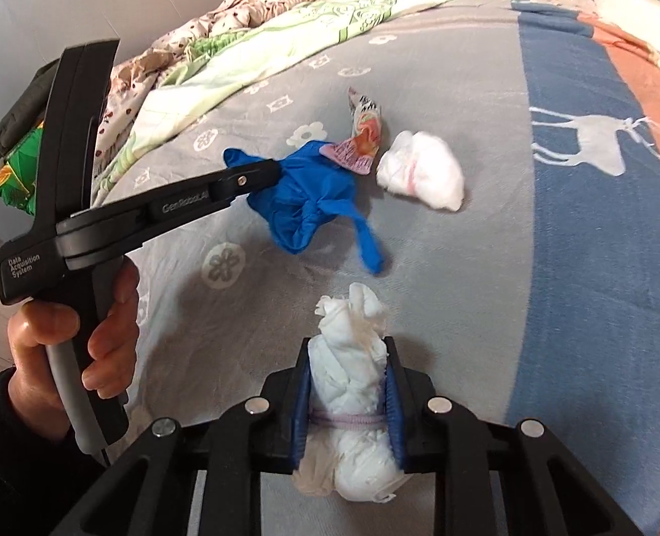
(1) distance the banded white wad @ (353, 395) and the surface at (376, 106)
Tell me briefly.
Solution: It's about 30.1 cm.
(2) distance the surface at (319, 486) and the surface at (331, 522)
Tell me briefly.
Solution: It's about 7.1 cm.
(3) distance the surface at (456, 238) and the surface at (214, 218)
Tell me briefly.
Solution: It's about 22.8 cm.
